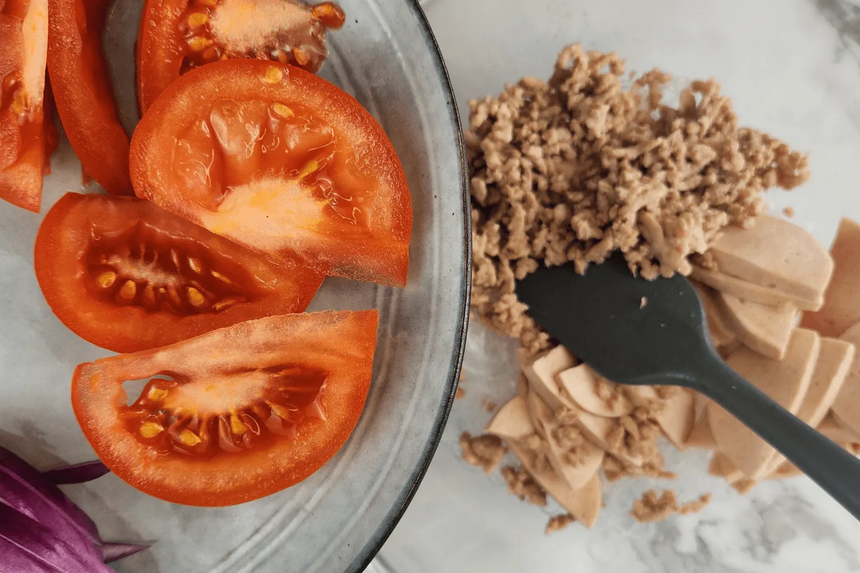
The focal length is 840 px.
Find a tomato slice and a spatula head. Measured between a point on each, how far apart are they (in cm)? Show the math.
Tomato slice: at (231, 407), depth ~ 19.1 cm
Spatula head: at (620, 320), depth ~ 21.1 cm
Difference across the image ~ 9.6 cm
Depth difference = 21.1 - 19.1 = 2.0 cm
Distance = sqrt(difference across the image**2 + depth difference**2) = sqrt(9.6**2 + 2.0**2) = 9.8 cm
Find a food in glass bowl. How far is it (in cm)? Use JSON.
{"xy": [668, 225], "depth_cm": 20.3}
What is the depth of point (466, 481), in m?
0.238
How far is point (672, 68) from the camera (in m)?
0.233
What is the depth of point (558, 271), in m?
0.212
